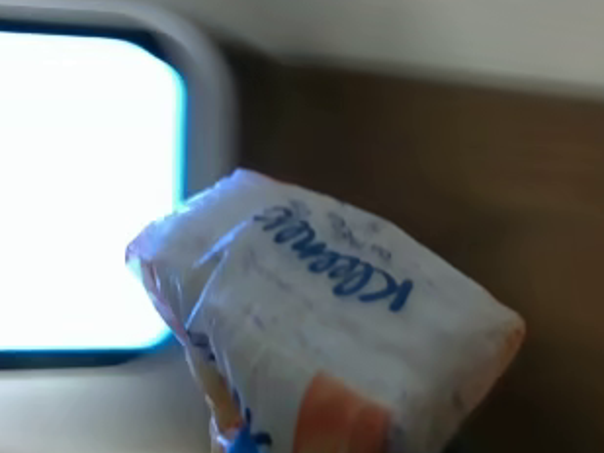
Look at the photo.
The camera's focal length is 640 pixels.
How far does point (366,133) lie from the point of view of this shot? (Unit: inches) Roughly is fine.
Around 10 in
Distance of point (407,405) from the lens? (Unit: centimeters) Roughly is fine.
Around 7 cm
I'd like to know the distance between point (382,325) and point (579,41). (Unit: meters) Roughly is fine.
Around 0.26 m
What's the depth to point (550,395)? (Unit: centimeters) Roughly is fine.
Around 23 cm
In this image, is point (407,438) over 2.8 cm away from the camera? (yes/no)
Yes
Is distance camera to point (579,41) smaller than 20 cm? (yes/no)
No
